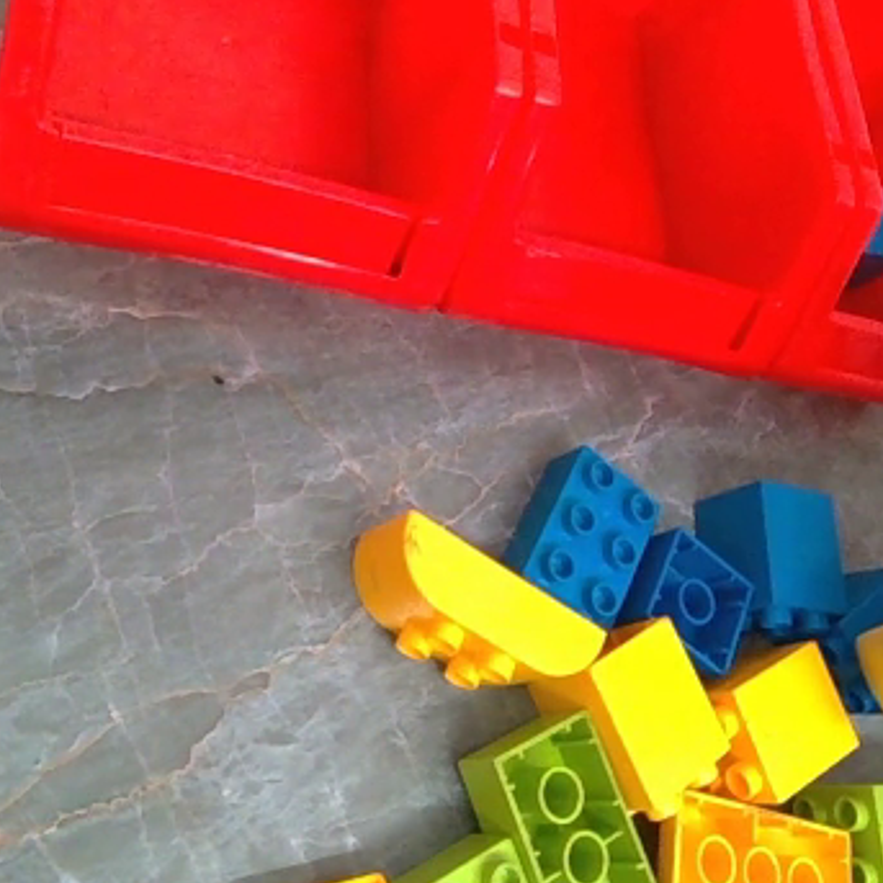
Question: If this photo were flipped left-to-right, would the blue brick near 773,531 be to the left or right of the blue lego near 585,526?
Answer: Left.

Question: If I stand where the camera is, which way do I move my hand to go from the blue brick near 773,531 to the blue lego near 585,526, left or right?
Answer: Left.

